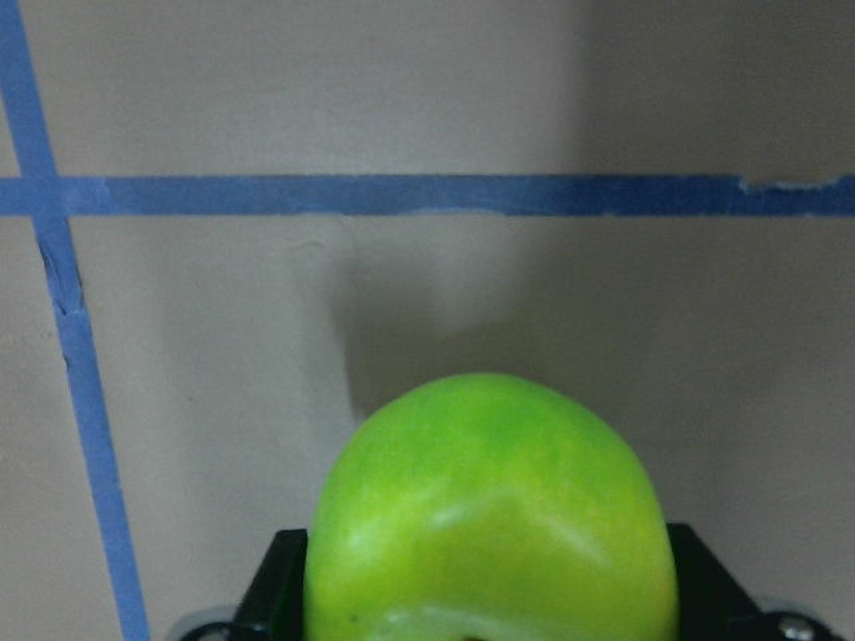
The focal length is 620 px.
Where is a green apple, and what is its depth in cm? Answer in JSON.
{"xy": [485, 513], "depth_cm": 12.4}
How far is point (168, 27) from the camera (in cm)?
14.4
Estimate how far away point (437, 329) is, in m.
0.17
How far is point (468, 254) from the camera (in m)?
0.16
